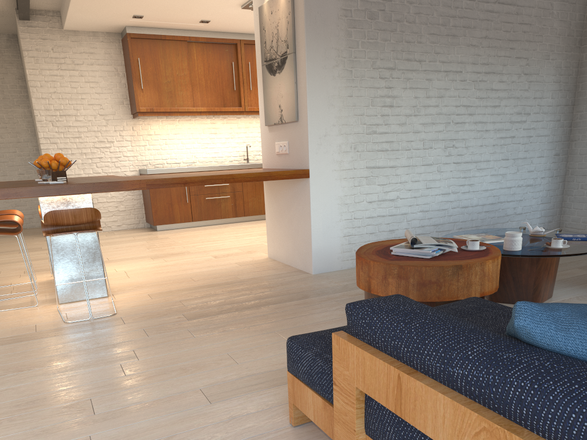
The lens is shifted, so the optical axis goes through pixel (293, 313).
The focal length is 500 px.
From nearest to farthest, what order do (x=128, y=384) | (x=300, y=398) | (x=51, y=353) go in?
(x=300, y=398)
(x=128, y=384)
(x=51, y=353)

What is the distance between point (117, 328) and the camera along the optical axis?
3.31 meters

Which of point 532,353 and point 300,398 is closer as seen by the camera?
point 532,353

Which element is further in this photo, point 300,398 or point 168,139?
point 168,139

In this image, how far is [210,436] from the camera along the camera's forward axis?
78.2 inches

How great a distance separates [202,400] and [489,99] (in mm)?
4329

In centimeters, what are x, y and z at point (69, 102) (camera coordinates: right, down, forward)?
(-321, -302, 717)

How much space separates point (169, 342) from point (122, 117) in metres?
5.79

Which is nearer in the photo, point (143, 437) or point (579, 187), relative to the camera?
point (143, 437)

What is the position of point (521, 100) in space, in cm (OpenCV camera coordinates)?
(234, -218, 511)

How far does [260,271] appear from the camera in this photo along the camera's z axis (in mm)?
4739

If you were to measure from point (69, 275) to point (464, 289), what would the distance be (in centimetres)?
294

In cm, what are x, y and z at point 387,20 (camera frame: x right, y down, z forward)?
(79, -246, 421)

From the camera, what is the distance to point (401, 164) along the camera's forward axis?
465cm

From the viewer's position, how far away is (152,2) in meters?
5.87

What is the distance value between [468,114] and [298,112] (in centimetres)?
178

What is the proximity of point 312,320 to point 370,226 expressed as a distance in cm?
173

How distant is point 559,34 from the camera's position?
5112 mm

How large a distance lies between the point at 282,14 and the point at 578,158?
11.9 feet

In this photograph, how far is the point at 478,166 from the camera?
5075 millimetres

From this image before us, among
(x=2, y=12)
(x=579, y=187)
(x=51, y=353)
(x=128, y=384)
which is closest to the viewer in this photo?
(x=128, y=384)

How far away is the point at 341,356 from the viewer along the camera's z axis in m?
1.49

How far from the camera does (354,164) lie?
14.5 feet
